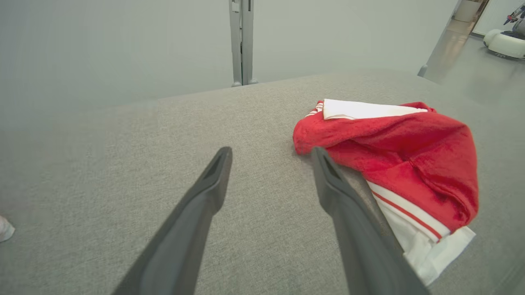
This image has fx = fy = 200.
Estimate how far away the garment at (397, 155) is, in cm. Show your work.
True size ~ 21.3 cm
Edge pixels: (345, 101), (474, 234)
Size in the image = sqrt((474 - 345)**2 + (234 - 101)**2) = 185 px
Distance from the camera = focal length * true size / size in the image = 200 * 21.3 / 185 = 23.0 cm
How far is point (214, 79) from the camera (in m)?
0.710
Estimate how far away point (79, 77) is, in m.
0.544
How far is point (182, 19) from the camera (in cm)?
56.3
